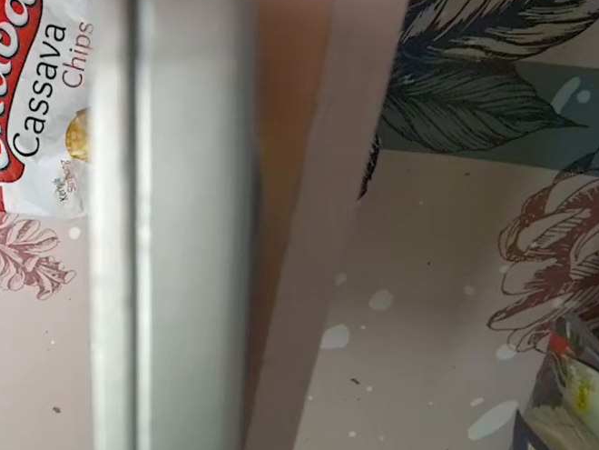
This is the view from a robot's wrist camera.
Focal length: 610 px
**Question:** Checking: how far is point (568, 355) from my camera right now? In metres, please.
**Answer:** Approximately 0.439 m.

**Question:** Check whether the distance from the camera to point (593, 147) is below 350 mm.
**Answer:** no

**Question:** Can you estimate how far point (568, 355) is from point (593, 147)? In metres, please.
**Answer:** Roughly 0.223 m.

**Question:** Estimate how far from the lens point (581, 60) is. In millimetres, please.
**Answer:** Its depth is about 561 mm.

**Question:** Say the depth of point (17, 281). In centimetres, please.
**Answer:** Its depth is about 56.0 cm.

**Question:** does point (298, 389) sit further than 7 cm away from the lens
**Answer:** yes

